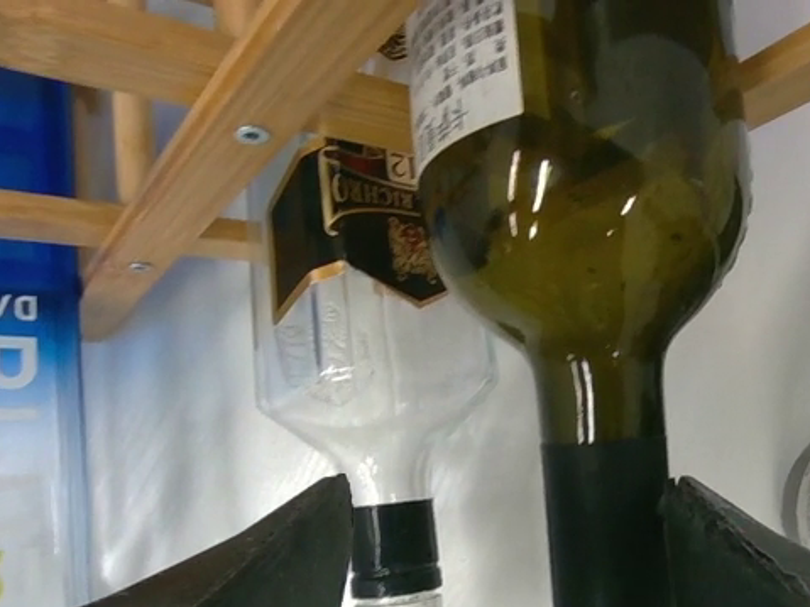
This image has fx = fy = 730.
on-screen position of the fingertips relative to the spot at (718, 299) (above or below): Below
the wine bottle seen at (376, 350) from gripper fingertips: 9.0 centimeters
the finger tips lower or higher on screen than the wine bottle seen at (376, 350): Lower
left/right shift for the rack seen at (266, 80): Left: 4.5 centimeters
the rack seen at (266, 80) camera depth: 13.6 centimeters
